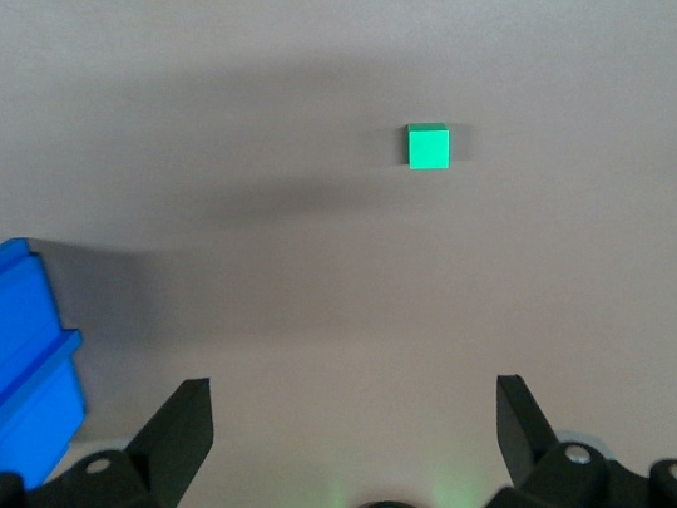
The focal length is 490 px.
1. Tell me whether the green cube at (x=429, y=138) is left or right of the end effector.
Right.
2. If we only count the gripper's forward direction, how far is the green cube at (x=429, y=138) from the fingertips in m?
0.279 m.
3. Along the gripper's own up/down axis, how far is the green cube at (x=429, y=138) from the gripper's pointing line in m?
0.090 m up.
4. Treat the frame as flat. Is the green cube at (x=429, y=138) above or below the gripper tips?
Above.
